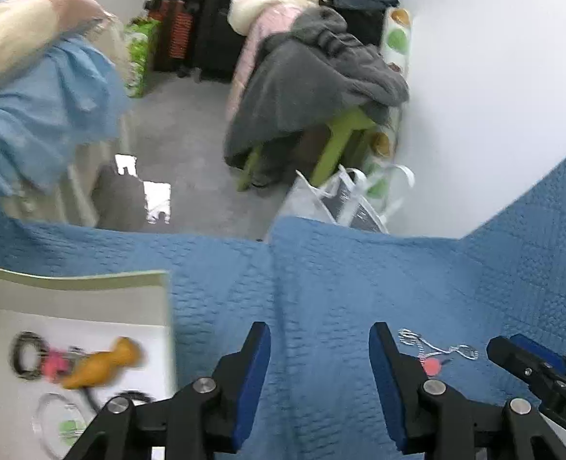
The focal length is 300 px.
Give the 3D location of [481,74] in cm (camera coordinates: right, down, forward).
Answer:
(46.5, -39.6, 53.7)

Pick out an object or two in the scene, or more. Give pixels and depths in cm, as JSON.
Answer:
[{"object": "white box", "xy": [80, 281], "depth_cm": 17.1}, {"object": "blue quilted blanket", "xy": [332, 283], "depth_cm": 35.6}]

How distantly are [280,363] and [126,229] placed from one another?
0.69 meters

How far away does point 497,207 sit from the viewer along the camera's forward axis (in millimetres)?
509

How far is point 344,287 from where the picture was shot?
359mm

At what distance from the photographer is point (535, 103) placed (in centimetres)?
40.2

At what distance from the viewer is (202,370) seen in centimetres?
25.1

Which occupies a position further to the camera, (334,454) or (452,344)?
(452,344)

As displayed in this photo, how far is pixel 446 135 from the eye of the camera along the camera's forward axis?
0.66 metres

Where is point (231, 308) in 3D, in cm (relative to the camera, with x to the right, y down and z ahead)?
(-5.4, 8.0, 30.0)

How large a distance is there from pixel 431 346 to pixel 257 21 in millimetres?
1106

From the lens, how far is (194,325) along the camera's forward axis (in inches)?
10.90

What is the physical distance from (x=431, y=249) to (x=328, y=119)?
369mm

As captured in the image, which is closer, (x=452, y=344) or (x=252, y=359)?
(x=252, y=359)

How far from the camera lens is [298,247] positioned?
37.4cm

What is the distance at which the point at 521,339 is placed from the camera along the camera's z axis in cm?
17.2

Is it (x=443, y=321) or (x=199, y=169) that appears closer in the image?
(x=443, y=321)

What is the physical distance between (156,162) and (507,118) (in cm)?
104.3
